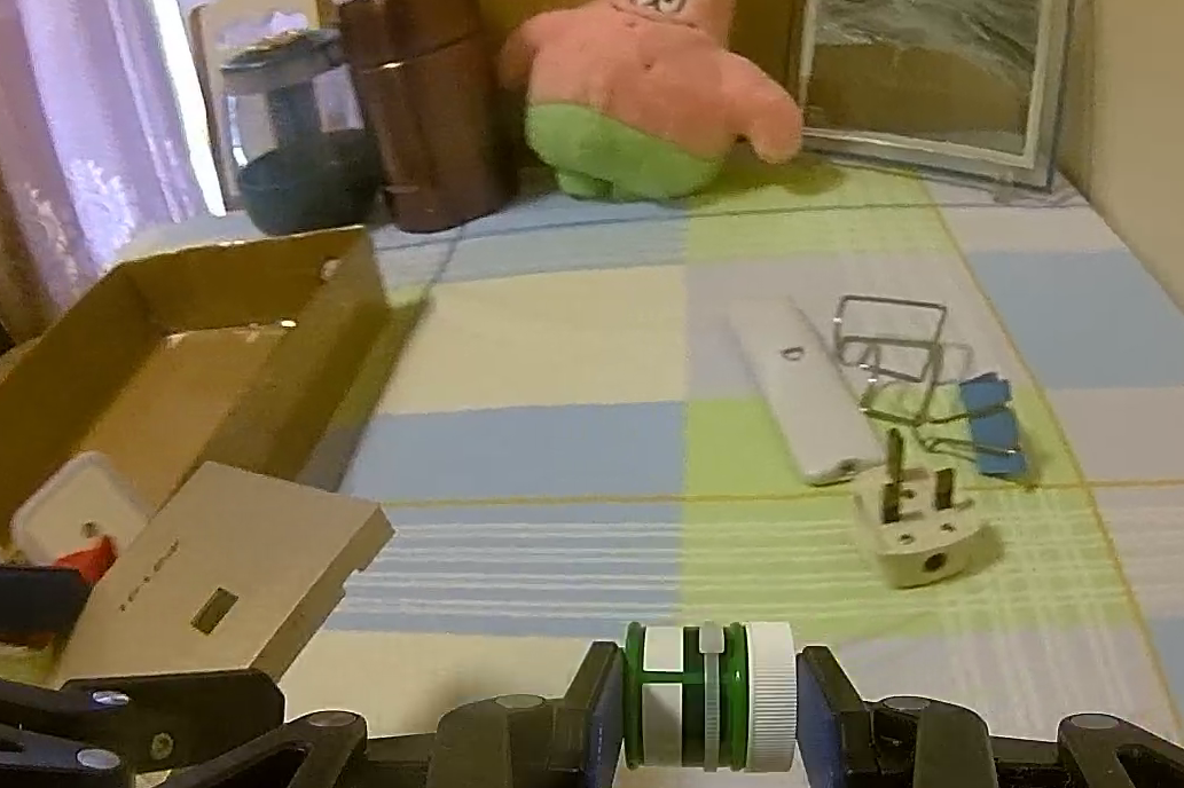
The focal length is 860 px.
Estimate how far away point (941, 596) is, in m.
0.310
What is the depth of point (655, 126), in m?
0.546
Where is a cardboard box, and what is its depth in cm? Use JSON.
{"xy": [110, 373], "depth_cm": 48.3}
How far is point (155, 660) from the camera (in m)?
0.172
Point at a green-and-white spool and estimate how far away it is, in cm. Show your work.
Pixel: (708, 694)
Edge pixels: (709, 625), (709, 771)
Apparent span = 771 − 625 = 146 px
Physical span ≈ 2.4 cm
Depth = focal length × physical span ÷ apparent span = 860 × 2.4 ÷ 146 = 14.1 cm
